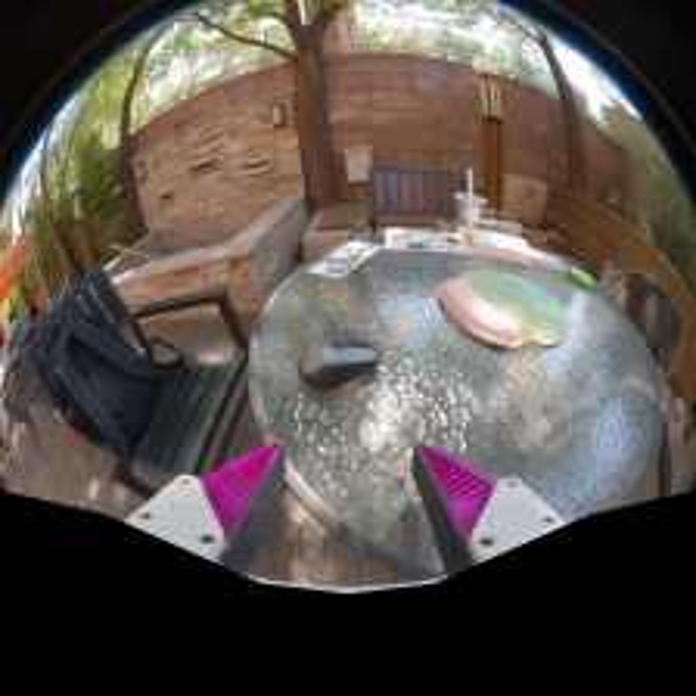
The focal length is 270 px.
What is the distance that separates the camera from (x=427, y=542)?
17.2 centimetres

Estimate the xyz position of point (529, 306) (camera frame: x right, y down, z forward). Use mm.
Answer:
(314, -71, 391)

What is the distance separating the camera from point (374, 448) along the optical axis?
0.246 metres

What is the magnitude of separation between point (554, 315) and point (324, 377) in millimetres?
401

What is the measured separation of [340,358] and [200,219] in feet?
12.677

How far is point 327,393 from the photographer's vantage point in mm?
301

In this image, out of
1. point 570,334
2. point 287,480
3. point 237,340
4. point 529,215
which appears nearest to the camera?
point 287,480

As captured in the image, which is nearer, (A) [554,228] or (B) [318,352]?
(B) [318,352]

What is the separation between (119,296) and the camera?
2.279 ft

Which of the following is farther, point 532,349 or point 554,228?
point 554,228

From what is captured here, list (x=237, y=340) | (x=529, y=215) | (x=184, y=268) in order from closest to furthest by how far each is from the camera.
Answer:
(x=237, y=340) → (x=184, y=268) → (x=529, y=215)

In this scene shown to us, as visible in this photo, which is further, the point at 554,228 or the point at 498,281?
the point at 554,228

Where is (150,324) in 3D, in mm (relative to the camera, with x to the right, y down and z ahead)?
(-1755, -199, 1931)

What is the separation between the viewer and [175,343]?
1672 millimetres

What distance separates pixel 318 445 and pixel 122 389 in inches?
28.00

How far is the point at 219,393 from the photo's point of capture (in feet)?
2.241

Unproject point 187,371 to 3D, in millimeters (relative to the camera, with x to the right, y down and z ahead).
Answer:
(-534, 80, 790)

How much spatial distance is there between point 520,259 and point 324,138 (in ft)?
9.968

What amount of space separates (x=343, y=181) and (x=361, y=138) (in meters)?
0.646

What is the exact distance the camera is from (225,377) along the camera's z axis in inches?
29.30

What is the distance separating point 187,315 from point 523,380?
2.202m

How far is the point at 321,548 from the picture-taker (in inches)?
30.15

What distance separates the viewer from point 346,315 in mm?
409
